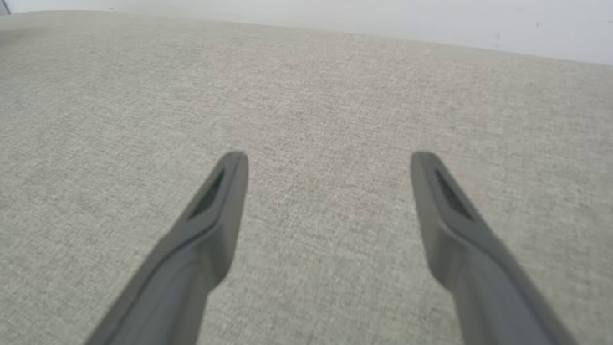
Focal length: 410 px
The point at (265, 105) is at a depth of 24.8 cm.
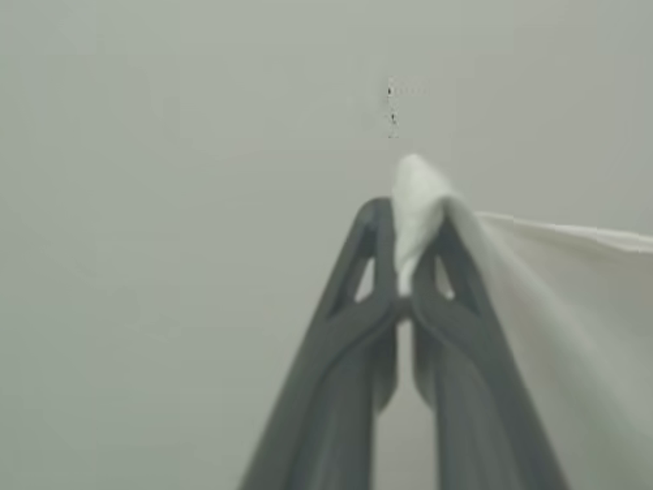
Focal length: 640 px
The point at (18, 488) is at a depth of 65.3 cm.
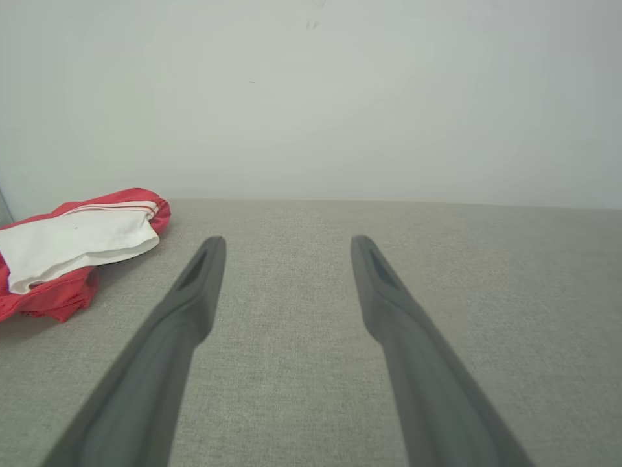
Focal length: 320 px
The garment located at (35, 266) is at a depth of 25.8 cm.
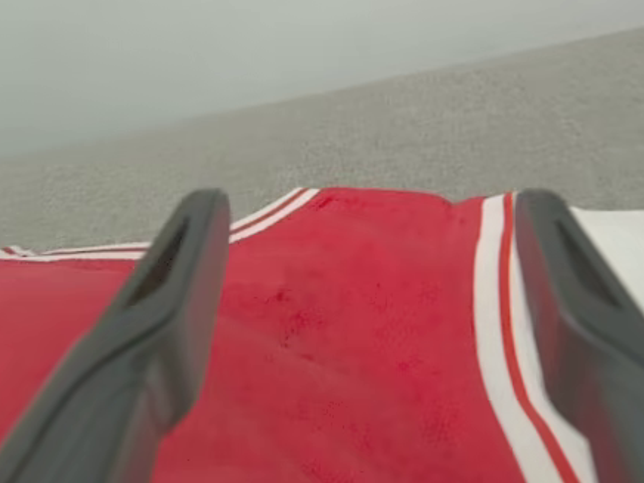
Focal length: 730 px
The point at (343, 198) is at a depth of 30.5 cm.
